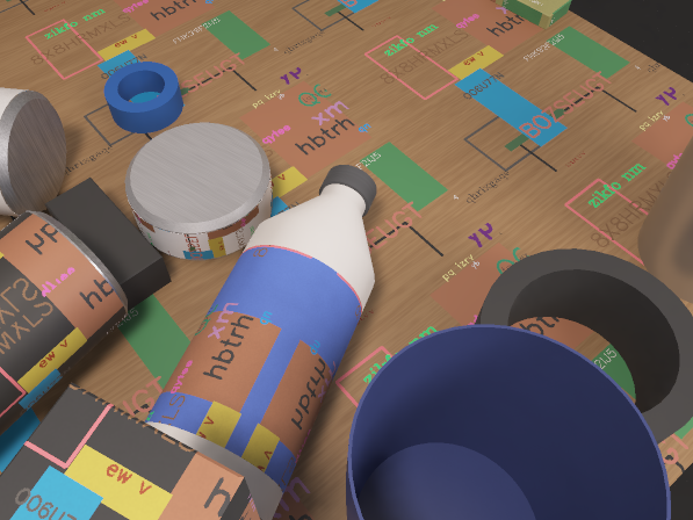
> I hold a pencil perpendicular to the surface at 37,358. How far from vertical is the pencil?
70 deg.
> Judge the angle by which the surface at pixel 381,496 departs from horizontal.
0 deg.
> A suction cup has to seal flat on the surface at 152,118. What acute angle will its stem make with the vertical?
90 deg.
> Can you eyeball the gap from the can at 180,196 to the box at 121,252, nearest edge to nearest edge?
0.2 inches.
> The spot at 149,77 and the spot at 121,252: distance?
6.3 inches.
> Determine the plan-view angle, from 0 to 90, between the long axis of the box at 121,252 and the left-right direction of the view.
47 deg.
